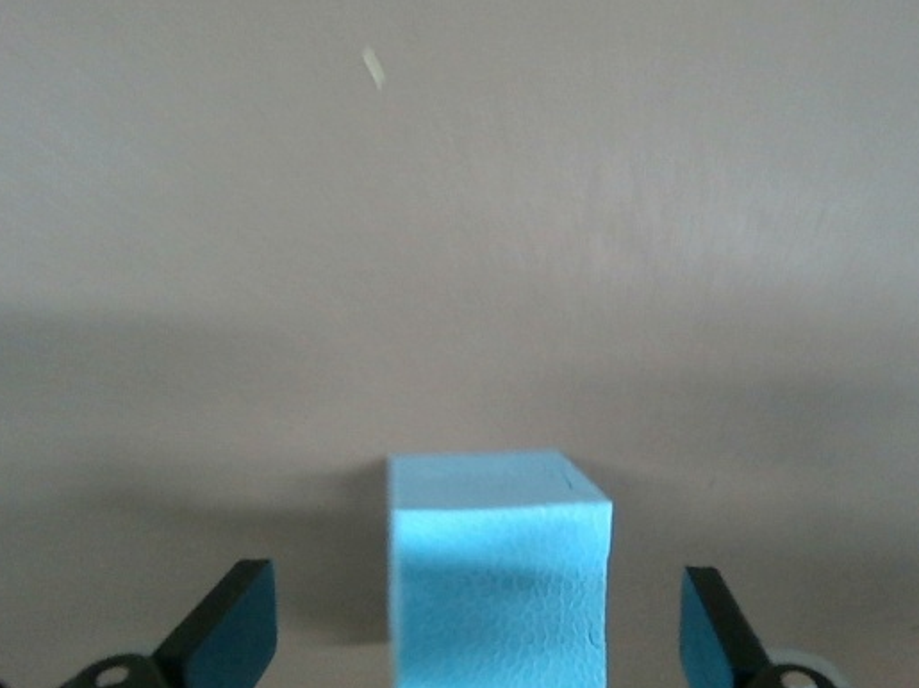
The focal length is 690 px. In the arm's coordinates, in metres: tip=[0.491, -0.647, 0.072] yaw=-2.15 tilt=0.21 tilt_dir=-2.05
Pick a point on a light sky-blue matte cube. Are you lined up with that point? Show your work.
Light sky-blue matte cube: pixel (500, 583)
Spot straight below the gripper: (476, 597)
Error right in the image ≈ 0.006 m
Error up in the image ≈ 0.002 m
Image right, in the arm's axes = (cos(yaw), sin(yaw)) = (cos(-2.15), sin(-2.15)) = (-0.547, -0.837)
Image up, in the arm's axes = (-sin(yaw), cos(yaw)) = (0.837, -0.547)
Move = error right × image right + error up × image up = 0.006 × (-0.547, -0.837) + 0.002 × (0.837, -0.547) = (-0.002, -0.006) m
New position = tip + move = (0.491, -0.647) + (-0.002, -0.006) = (0.489, -0.653) m
Length of the move = √((-0.002)² + (-0.006)²) = 0.006 m
Lined up (within 0.02 m)? 0.006 < 0.02, so yes
